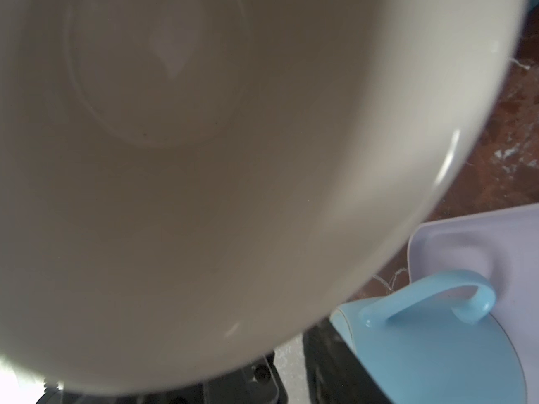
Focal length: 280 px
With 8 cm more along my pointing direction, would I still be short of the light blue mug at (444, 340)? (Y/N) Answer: N
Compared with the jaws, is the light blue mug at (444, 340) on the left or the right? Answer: right
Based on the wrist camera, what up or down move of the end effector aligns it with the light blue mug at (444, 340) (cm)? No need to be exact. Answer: down: 10
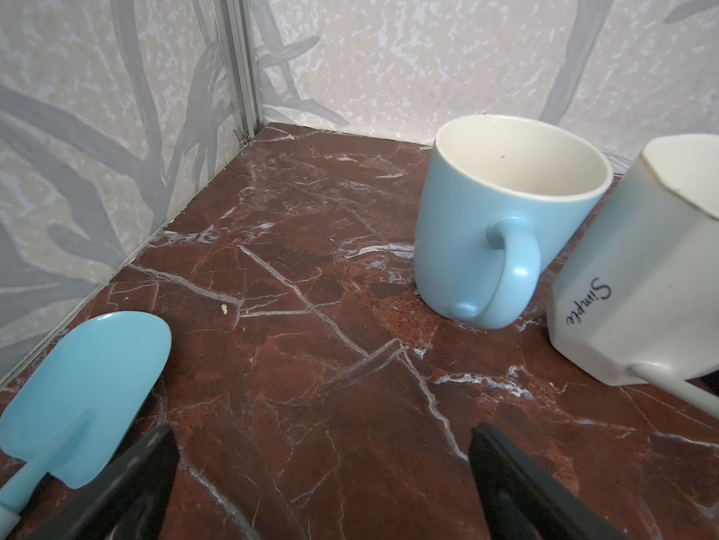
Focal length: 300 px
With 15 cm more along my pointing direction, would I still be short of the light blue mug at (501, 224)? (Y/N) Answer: N
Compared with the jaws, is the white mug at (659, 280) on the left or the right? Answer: right
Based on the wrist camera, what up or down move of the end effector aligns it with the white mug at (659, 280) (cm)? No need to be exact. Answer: up: 3
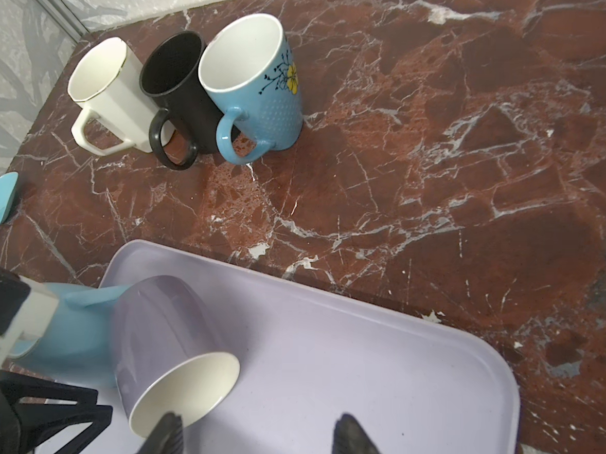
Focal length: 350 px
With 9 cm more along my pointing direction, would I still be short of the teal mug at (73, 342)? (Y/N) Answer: Y
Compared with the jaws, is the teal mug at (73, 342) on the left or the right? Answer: left
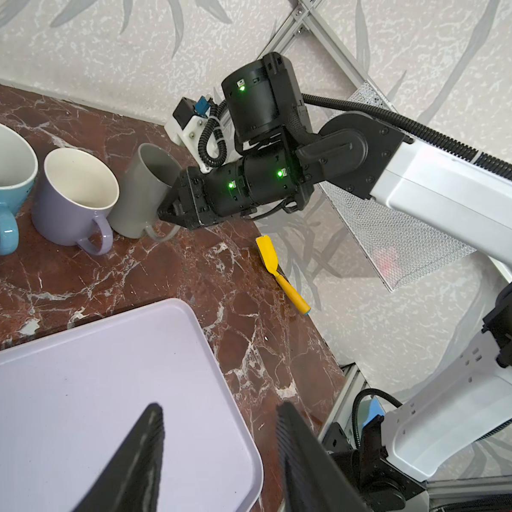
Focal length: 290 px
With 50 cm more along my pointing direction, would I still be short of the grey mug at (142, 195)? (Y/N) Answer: N
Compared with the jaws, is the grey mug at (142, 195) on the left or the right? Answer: left
